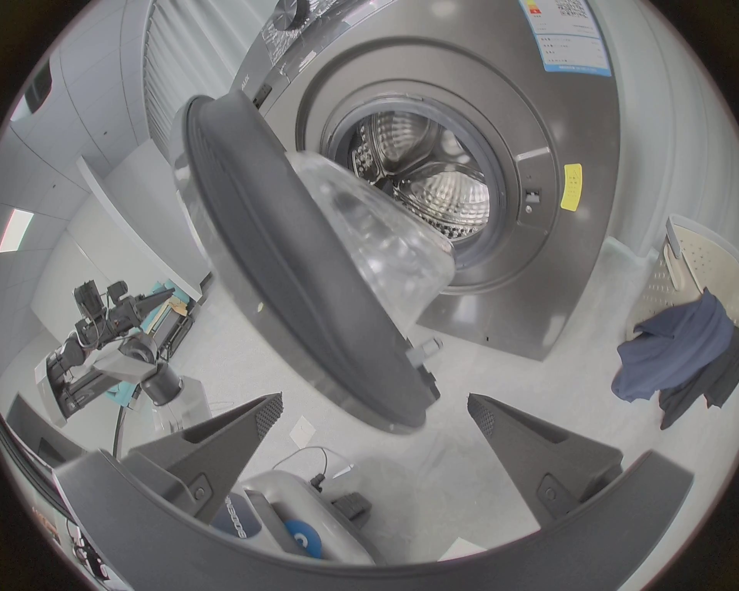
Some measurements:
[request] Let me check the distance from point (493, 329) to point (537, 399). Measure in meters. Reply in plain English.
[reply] The real-world distance between point (493, 329) and point (537, 399) is approximately 0.226 meters.
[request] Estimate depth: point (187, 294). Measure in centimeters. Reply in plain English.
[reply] In this image, the depth of point (187, 294) is roughly 213.0 centimeters.
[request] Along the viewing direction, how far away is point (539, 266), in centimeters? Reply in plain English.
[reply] From the viewpoint of this photo, point (539, 266) is 24.1 centimeters away.
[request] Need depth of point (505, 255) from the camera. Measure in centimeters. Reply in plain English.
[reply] In this image, the depth of point (505, 255) is roughly 27.1 centimeters.
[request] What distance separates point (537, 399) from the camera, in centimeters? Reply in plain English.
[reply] In this image, the depth of point (537, 399) is roughly 37.8 centimeters.
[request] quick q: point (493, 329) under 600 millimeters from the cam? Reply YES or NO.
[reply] YES
